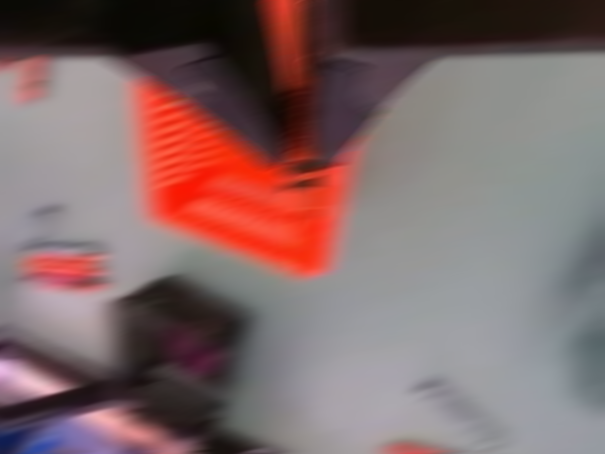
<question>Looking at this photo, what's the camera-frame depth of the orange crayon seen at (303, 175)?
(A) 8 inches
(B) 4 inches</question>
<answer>(B)</answer>
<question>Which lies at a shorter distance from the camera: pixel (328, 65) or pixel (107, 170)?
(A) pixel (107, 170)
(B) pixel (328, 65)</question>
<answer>(B)</answer>
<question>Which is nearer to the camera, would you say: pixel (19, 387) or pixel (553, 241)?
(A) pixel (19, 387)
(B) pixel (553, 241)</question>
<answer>(B)</answer>
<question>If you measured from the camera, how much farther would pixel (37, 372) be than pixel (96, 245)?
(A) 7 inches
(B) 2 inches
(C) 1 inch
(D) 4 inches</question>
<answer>(A)</answer>
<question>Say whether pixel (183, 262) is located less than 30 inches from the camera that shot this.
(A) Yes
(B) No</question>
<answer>(A)</answer>
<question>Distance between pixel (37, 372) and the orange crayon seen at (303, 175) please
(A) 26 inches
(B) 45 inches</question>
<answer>(A)</answer>
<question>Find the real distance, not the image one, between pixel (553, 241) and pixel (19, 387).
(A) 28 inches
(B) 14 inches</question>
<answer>(A)</answer>
